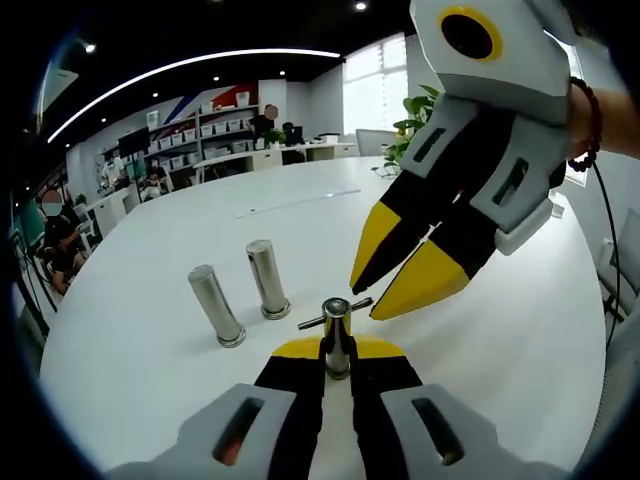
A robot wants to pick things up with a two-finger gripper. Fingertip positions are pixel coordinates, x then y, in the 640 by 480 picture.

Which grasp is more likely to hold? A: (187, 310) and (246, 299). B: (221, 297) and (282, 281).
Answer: A

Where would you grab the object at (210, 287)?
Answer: [[186, 316], [246, 296]]

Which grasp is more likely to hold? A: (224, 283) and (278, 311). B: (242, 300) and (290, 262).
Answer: B

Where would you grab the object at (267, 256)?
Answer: [[245, 292], [287, 267]]

